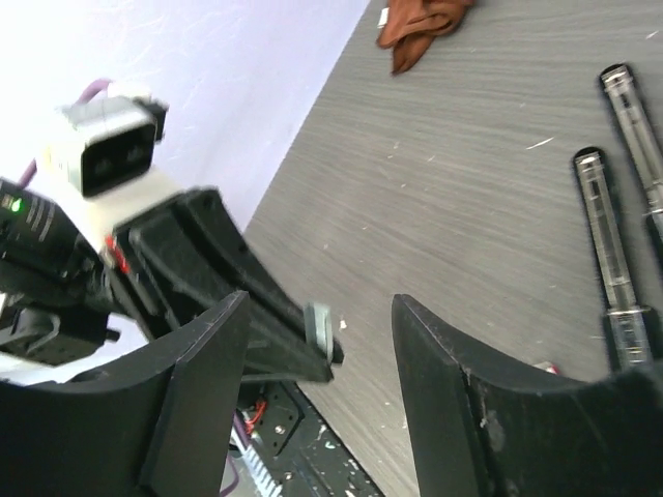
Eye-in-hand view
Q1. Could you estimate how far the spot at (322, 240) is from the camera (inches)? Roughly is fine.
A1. 23 in

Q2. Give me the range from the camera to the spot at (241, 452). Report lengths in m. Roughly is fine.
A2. 0.55 m

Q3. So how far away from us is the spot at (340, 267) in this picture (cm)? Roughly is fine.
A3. 54 cm

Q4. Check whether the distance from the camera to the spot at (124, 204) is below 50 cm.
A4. yep

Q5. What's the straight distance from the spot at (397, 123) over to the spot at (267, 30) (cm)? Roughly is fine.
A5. 30 cm

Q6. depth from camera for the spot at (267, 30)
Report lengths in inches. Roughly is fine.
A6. 26 in

